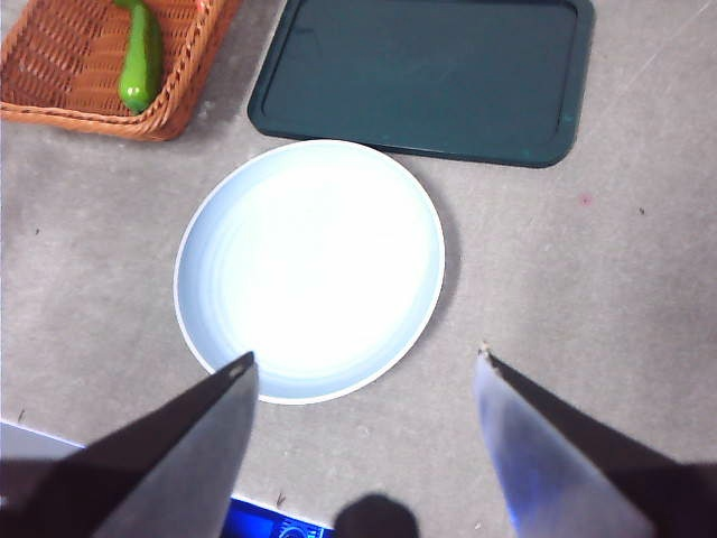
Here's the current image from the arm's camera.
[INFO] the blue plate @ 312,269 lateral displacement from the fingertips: 4.1 centimeters left.
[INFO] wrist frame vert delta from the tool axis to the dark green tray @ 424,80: 6.5 centimeters up.
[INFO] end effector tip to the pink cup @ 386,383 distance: Not in frame.
